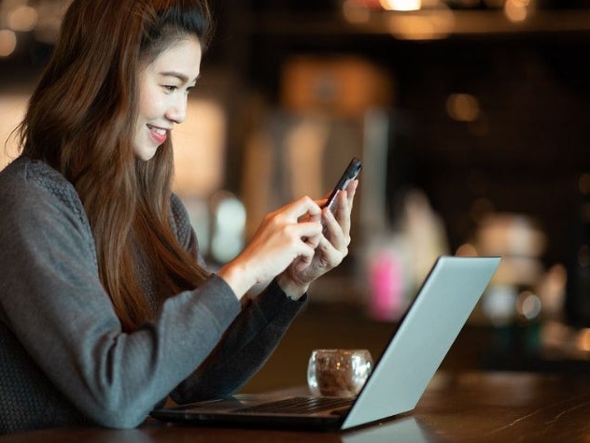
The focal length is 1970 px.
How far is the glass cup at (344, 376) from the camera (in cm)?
252.8
